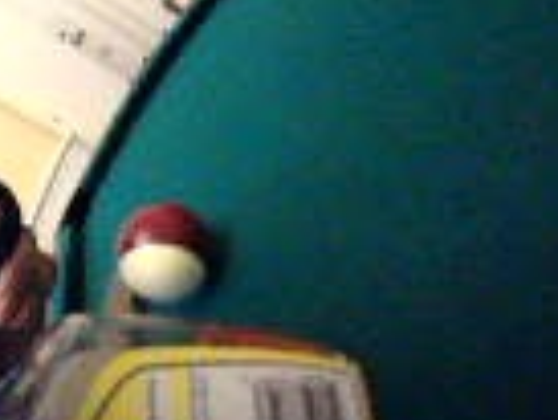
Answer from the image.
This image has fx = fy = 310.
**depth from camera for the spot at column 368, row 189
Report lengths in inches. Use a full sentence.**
From the lens, the spot at column 368, row 189 is about 5.6 in away.

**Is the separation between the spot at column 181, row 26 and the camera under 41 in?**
Yes

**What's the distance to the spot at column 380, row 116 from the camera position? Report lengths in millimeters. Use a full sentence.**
The camera sees the spot at column 380, row 116 at a depth of 155 mm.

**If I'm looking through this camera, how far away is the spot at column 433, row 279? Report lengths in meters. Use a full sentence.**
The spot at column 433, row 279 sits 0.106 m from the camera.

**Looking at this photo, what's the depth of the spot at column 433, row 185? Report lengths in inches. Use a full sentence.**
The depth of the spot at column 433, row 185 is 4.7 in.

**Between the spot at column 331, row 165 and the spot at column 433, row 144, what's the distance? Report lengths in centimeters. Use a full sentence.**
The Euclidean distance from the spot at column 331, row 165 to the spot at column 433, row 144 measures 5.5 cm.

